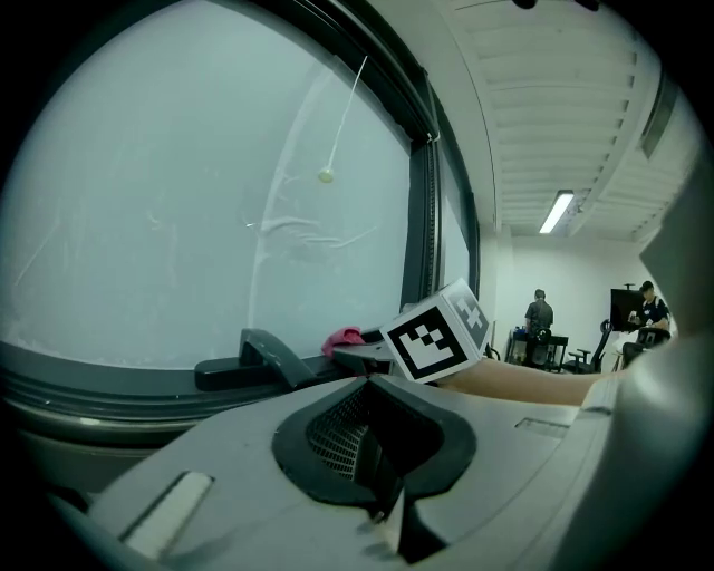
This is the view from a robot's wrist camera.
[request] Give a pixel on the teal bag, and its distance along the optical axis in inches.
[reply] The camera can't see the teal bag from here.
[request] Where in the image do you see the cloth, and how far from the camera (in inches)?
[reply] [341, 337], 8.9 inches
